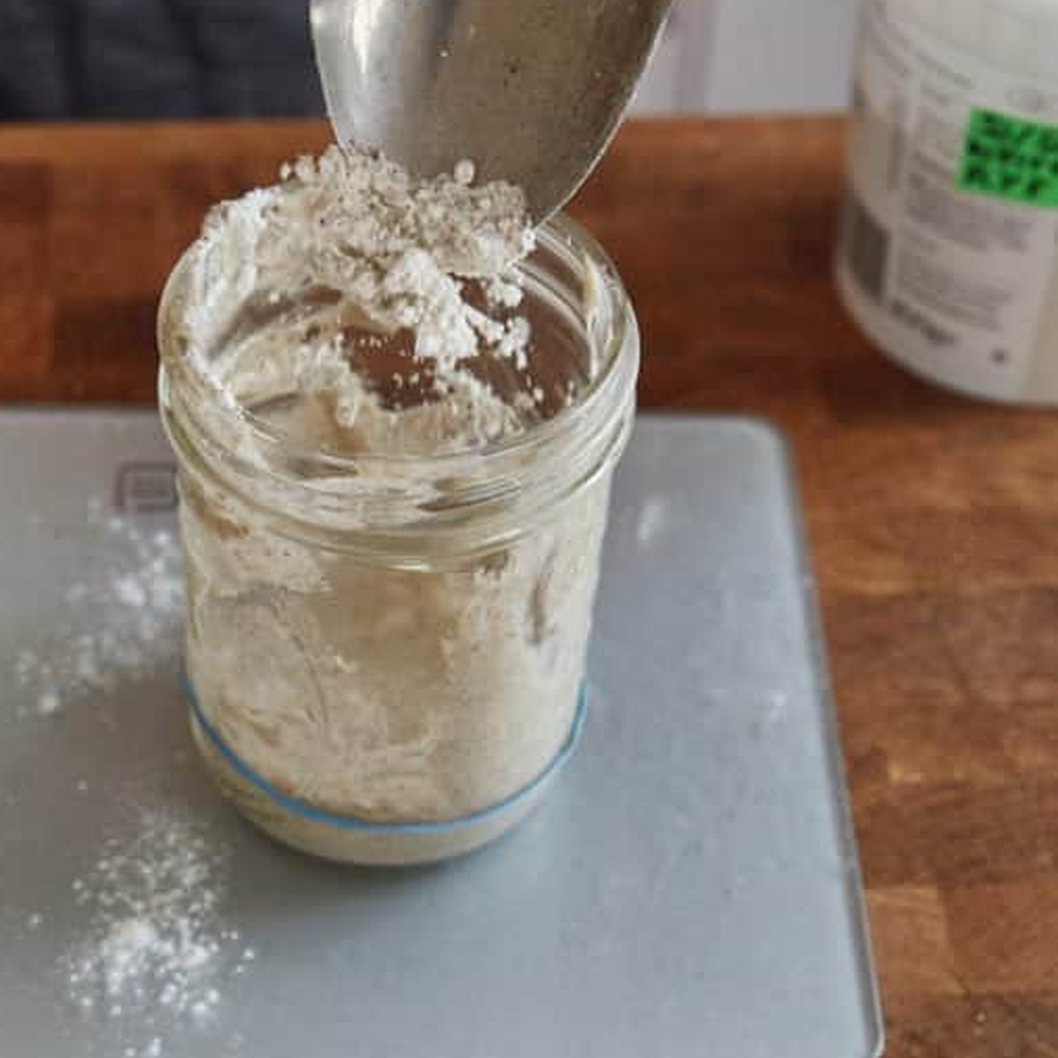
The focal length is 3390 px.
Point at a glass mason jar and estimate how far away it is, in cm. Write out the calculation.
Position in the image: (398, 588)
Opposite edges: (292, 844), (555, 219)
Size in pixels = √((555 - 292)² + (844 - 219)²) = 678 px
Physical size ≈ 12.7 cm
Distance from the camera = focal length · physical size / size in pixels = 3390 · 12.7 / 678 = 63.5 cm
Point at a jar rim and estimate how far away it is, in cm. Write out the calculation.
Position in the image: (430, 467)
Opposite edges: (175, 442), (634, 384)
Size in pixels = √((634 - 175)² + (442 - 384)²) = 463 px
Physical size ≈ 8.3 cm
Distance from the camera = focal length · physical size / size in pixels = 3390 · 8.3 / 463 = 60.8 cm
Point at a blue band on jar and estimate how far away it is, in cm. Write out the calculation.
Position in the image: (363, 821)
Opposite edges: (217, 754), (559, 771)
Size in pixels = √((559 - 217)² + (771 - 754)²) = 342 px
Physical size ≈ 6.7 cm
Distance from the camera = focal length · physical size / size in pixels = 3390 · 6.7 / 342 = 66.4 cm
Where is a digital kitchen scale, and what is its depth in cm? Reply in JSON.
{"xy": [288, 950], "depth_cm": 65.5}
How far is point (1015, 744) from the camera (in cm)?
70.0
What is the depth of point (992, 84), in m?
0.731
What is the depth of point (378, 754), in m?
0.647
